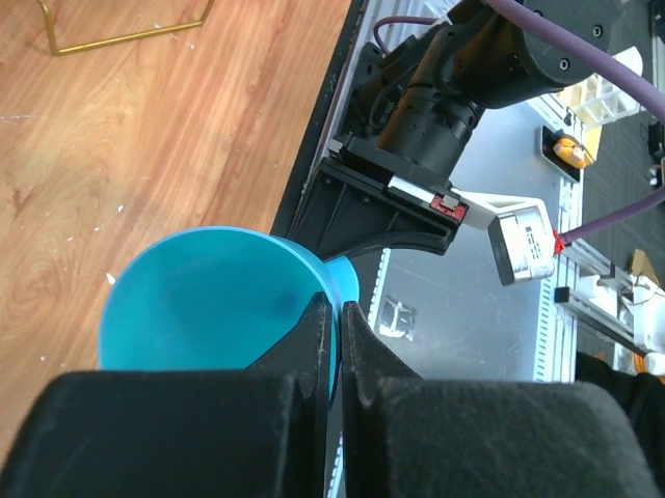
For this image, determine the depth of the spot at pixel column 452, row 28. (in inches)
10.7 inches
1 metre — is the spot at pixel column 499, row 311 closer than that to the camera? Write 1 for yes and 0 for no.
1
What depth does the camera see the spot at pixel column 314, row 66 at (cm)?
50.2 centimetres
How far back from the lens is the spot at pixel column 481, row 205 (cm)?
23.9 centimetres
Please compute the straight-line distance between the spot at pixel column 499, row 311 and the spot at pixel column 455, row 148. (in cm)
43.5 centimetres
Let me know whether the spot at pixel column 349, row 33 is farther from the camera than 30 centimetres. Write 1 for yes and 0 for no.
1
